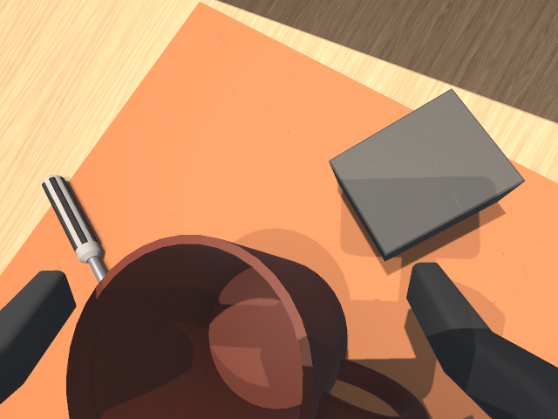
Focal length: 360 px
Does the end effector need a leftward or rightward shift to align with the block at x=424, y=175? right
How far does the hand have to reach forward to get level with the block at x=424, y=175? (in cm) 5.8
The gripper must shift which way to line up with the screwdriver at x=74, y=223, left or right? left
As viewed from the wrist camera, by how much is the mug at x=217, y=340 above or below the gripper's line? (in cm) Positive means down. +9.1
